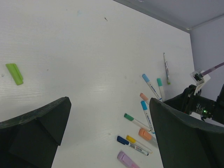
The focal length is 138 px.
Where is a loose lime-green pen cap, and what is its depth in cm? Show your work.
Position in the image: (14, 73)
Edges: (10, 63), (21, 84)
Size in pixels = √((21 - 10)² + (84 - 63)²) = 24 px
Actual size ≈ 4.1 cm
Distance = focal length × actual size / size in pixels = 138 × 4.1 / 24 = 23.6 cm
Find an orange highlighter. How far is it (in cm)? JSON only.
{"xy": [144, 134], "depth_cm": 42.3}
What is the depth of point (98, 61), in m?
0.365
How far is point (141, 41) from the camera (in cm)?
48.4
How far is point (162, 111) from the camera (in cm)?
11.2
